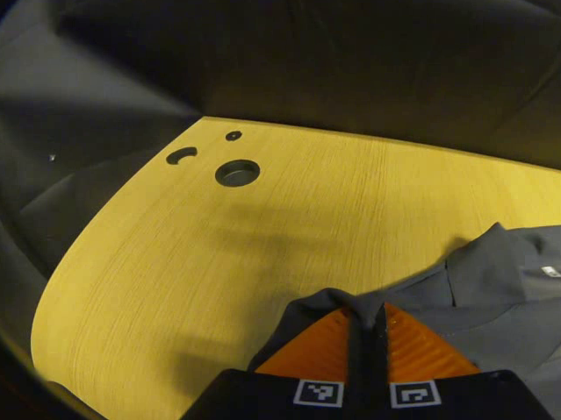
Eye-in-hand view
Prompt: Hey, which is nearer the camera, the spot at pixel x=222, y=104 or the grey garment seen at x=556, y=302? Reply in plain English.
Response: The grey garment seen at x=556, y=302 is closest.

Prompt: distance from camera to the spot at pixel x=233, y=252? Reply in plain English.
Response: About 24.8 centimeters from the camera.

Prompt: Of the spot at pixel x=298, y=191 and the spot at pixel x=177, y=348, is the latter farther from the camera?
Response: no

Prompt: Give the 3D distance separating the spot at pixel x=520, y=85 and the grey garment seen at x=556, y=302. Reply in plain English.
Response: Looks like 27.4 centimeters.

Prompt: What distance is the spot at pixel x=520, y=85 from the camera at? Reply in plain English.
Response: Maybe 20.1 centimeters.

